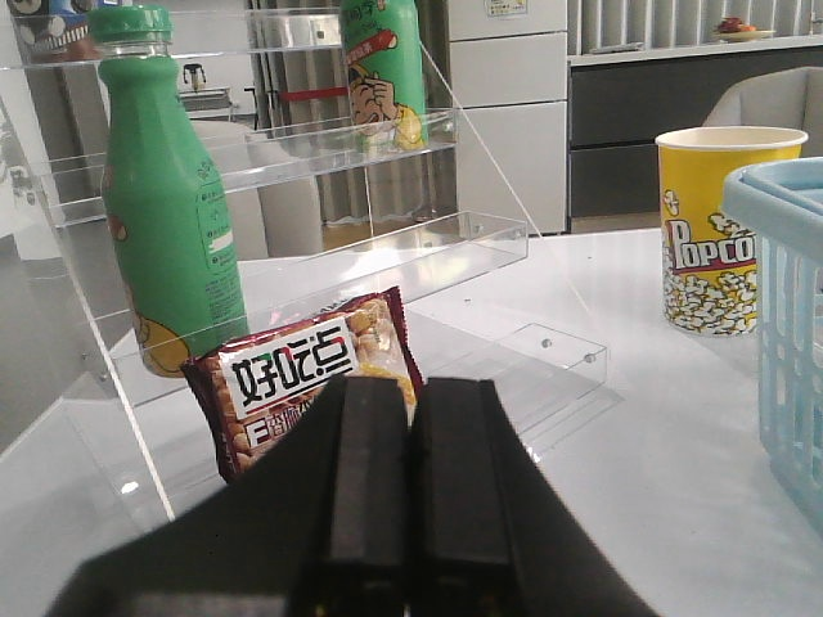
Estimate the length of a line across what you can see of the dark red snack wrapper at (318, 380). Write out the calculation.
Actual span ≈ 12.8 cm
Edges: (206, 418), (407, 350)
Span in pixels = √((407 - 206)² + (418 - 350)²) = 212 px
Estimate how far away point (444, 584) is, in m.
0.070
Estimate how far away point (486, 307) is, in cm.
69.8
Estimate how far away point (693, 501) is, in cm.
38.4
